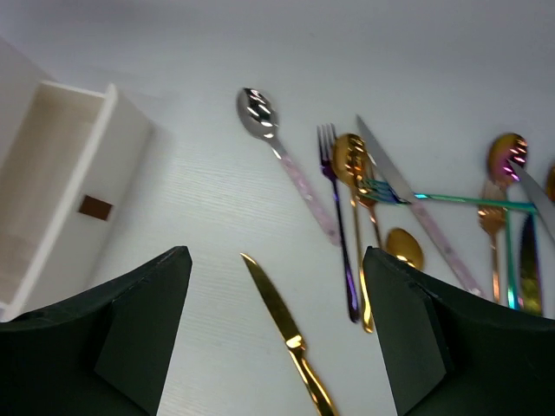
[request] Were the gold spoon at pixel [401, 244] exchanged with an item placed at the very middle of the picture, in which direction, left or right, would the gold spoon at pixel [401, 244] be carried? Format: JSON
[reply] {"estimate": "left"}
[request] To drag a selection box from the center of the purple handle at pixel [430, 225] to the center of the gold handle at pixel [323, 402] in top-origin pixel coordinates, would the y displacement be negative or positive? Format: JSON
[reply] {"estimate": "positive"}
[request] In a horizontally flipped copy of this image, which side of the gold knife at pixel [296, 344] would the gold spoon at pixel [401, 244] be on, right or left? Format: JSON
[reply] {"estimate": "left"}
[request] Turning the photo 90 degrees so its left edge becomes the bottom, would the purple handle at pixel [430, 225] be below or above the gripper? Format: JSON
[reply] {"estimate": "above"}
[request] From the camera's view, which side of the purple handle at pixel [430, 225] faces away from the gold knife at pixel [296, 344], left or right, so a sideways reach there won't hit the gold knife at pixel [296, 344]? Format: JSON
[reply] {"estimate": "right"}
